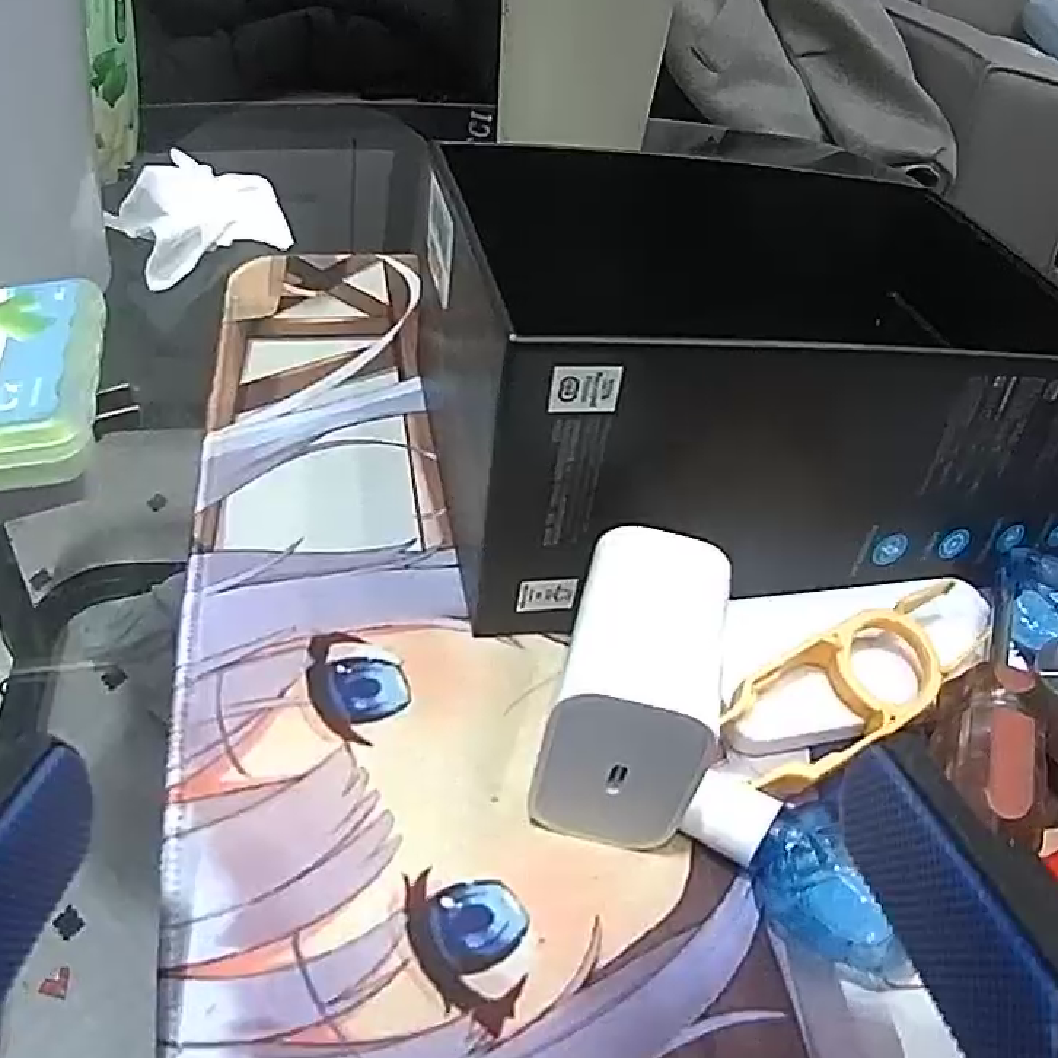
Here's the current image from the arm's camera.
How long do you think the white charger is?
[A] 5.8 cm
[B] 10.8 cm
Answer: [A]
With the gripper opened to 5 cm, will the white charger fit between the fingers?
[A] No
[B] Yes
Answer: [B]
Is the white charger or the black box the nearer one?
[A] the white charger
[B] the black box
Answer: [A]
